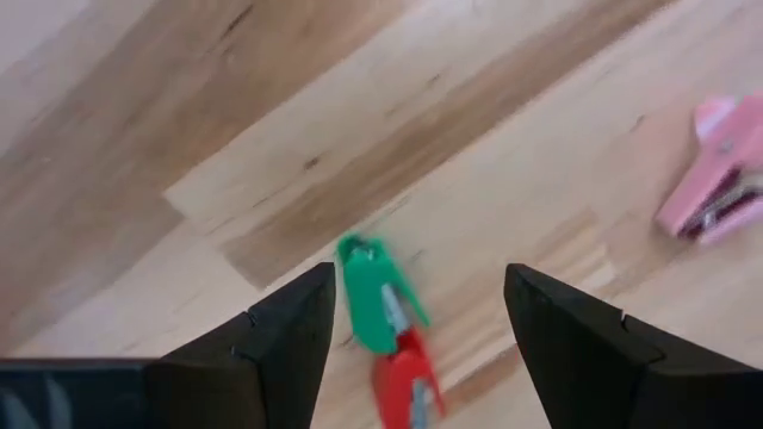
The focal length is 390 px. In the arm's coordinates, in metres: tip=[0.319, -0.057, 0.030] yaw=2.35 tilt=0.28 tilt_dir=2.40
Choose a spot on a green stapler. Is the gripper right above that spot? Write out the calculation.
Green stapler: at (372, 296)
Going straight down, the gripper lands at: (392, 248)
Offset right in the image ≈ -0.011 m
Offset up in the image ≈ -0.009 m
Image right, in the arm's axes = (cos(yaw), sin(yaw)) = (cos(2.35), sin(2.35)) = (-0.703, 0.711)
Image up, in the arm's axes = (-sin(yaw), cos(yaw)) = (-0.711, -0.703)
Move = offset right · image right + offset up · image up = -0.011 · (-0.703, 0.711) + (-0.009) · (-0.711, -0.703) = (0.014, -0.001) m
Goal = tip + move = (0.319, -0.057) + (0.014, -0.001) = (0.333, -0.058) m
Length of the move = √(0.014² + (-0.001)²) = 0.014 m
Lined up (within 0.02 m)? 0.014 < 0.02, so yes
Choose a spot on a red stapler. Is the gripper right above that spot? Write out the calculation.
Red stapler: at (405, 384)
Going straight down, the gripper lands at: (392, 248)
Offset right in the image ≈ 0.001 m
Offset up in the image ≈ -0.049 m
Image right, in the arm's axes = (cos(yaw), sin(yaw)) = (cos(2.35), sin(2.35)) = (-0.703, 0.711)
Image up, in the arm's axes = (-sin(yaw), cos(yaw)) = (-0.711, -0.703)
Move = offset right · image right + offset up · image up = 0.001 · (-0.703, 0.711) + (-0.049) · (-0.711, -0.703) = (0.034, 0.035) m
Goal = tip + move = (0.319, -0.057) + (0.034, 0.035) = (0.353, -0.022) m
Length of the move = √(0.034² + 0.035²) = 0.049 m
Lined up (within 0.02 m)? 0.049 ≥ 0.02, so no
